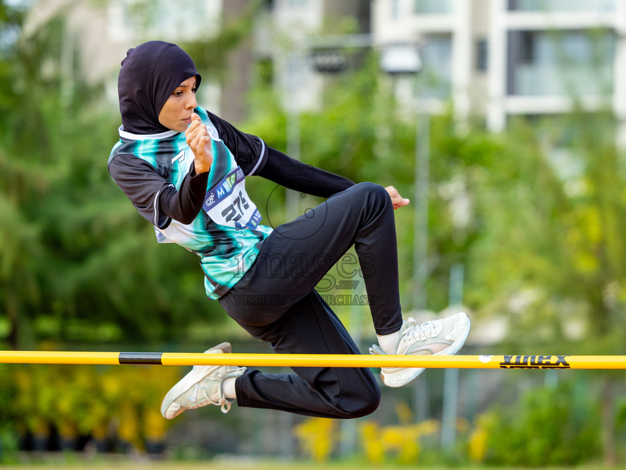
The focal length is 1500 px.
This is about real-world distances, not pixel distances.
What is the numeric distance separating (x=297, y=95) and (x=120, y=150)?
64.7ft

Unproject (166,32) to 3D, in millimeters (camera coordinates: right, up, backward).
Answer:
(-2541, 3509, -26049)

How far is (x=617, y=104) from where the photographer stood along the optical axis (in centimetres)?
2974

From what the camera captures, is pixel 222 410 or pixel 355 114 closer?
pixel 222 410

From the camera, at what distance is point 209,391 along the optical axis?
18.8 ft

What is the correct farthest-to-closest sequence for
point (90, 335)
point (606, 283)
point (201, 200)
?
point (90, 335)
point (606, 283)
point (201, 200)

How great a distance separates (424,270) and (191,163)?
52.1 ft

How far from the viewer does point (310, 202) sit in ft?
41.8

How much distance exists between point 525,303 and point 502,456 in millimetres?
1808

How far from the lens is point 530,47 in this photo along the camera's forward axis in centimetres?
3528

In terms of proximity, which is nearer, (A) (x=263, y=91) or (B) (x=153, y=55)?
(B) (x=153, y=55)

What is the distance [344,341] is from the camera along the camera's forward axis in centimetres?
536

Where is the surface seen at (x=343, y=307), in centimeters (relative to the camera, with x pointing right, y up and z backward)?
(39, -93, -1922)

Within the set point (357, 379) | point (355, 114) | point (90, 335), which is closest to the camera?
point (357, 379)

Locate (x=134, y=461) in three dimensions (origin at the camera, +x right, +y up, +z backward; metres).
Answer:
(-2.10, -2.67, -17.66)

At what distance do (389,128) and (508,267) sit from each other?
9197mm

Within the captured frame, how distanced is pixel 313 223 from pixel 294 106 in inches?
661

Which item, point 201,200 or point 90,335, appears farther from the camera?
point 90,335

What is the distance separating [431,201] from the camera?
2381 centimetres

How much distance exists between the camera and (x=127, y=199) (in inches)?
689

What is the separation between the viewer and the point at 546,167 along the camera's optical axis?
50.2ft

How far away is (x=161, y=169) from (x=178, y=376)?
1354 centimetres

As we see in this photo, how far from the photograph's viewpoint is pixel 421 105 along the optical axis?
24620 mm
